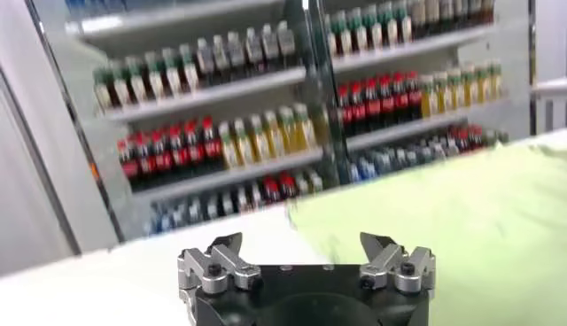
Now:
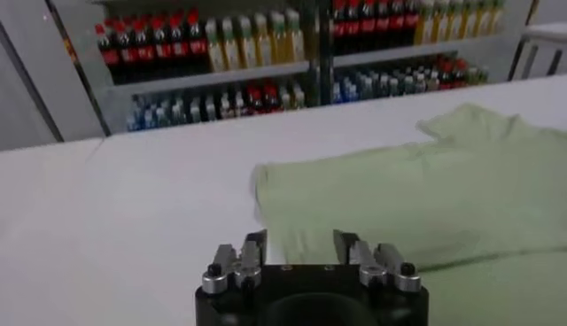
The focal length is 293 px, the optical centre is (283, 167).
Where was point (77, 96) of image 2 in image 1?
[100, 210]
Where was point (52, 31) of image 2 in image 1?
[83, 154]
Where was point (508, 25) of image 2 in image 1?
[511, 87]
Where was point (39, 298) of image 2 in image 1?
out of view
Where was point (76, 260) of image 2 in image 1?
out of view
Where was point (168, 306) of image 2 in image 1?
out of view
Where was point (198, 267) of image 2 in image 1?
out of view
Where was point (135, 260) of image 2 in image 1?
out of view
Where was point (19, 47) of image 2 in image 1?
[53, 172]
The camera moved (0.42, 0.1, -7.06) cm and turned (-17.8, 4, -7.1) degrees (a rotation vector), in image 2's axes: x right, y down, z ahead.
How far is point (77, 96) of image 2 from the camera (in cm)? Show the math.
In image 1: (100, 210)
Lens distortion: small
With the camera's turn undone = (100, 210) rotated by (17.8, -4, 7.1) degrees = (69, 92)
Disparity in x = 69 - 77 = -8 px, too small to triangulate
Depth by eye ~ 181.3 cm
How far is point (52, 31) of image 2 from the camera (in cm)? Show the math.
In image 1: (83, 154)
Lens distortion: small
With the camera's turn undone = (83, 154) rotated by (17.8, -4, 7.1) degrees = (43, 24)
Disparity in x = 43 - 52 = -9 px, too small to triangulate
Depth by eye ~ 160.8 cm
